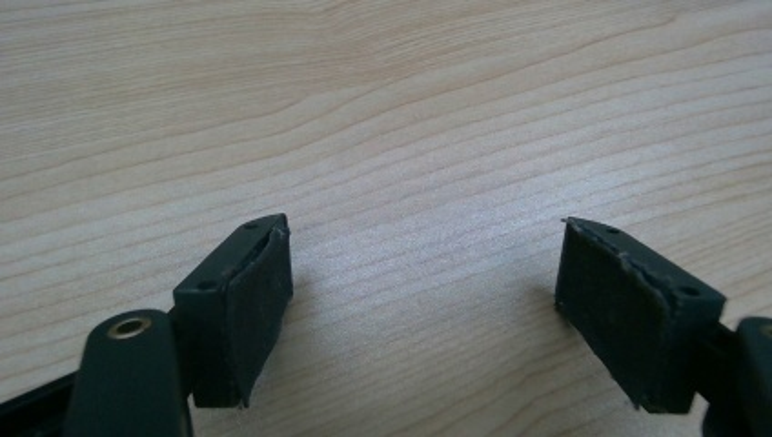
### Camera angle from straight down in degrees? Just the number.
28

